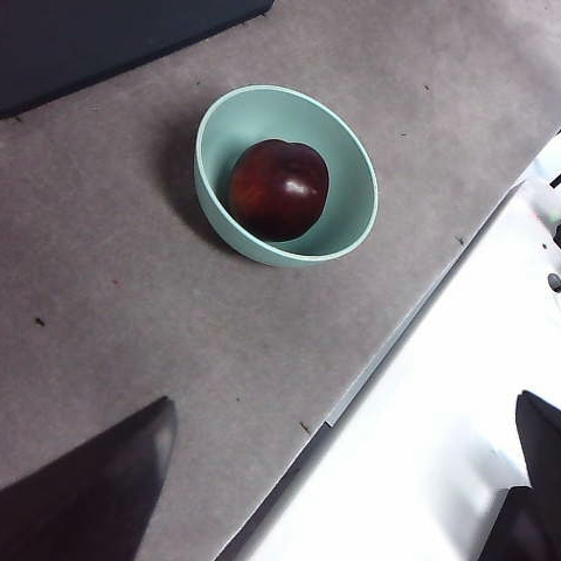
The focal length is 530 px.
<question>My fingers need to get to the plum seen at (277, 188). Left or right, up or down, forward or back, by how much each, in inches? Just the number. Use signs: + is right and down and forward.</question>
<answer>-1.7, -0.5, 8.3</answer>
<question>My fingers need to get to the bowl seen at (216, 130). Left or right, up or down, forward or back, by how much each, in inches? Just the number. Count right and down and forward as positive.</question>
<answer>-3.2, -1.7, 9.2</answer>
